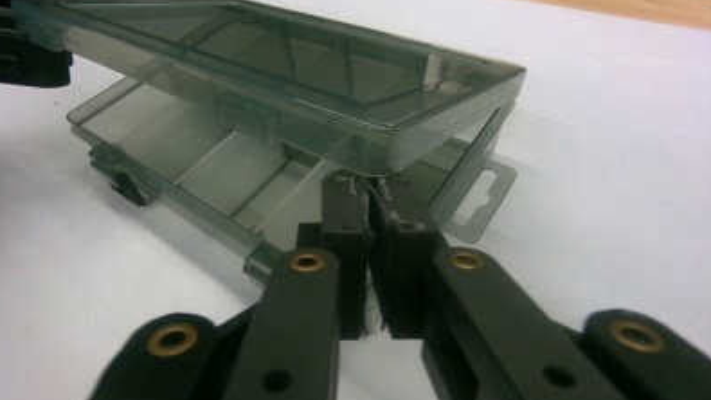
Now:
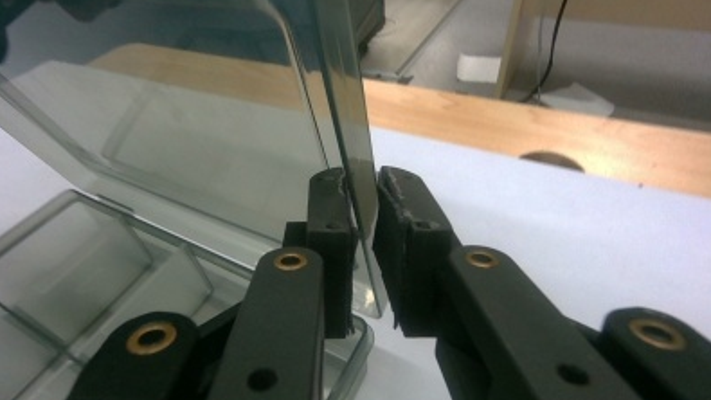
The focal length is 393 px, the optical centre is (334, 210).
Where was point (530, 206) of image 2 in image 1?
[646, 52]
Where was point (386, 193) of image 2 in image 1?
on the gripper
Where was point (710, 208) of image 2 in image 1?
out of view
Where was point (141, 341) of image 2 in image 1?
on the gripper
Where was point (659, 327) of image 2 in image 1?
on the gripper
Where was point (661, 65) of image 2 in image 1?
out of view
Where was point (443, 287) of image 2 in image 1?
on the gripper
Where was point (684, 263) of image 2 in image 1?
out of view
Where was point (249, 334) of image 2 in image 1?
on the gripper
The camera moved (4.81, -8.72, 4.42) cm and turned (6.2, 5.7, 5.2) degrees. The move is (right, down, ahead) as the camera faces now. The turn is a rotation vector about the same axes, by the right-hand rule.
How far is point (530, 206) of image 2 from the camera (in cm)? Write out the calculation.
Same point in image 1: (646, 52)
Lens distortion: small
Without the rotation = (646, 52) rotated by (-6.2, -5.7, -5.2) degrees = (565, 85)
Shift in y = 85 - 206 = -121 px
Pixels from centre = 85 - 210 = -125 px
Depth = (focal length * move down - pixels from centre * move ahead) / shift = (393 * (-8.72) - (-125) * 4.42) / (-121) = (-3426.96 - (-552.5)) / (-121) = -2874.46 / (-121) = 23.8 cm
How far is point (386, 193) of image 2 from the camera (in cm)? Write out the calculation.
Same point in image 1: it moves with the camera, so can't triangulate
Depth ~ 9.6 cm
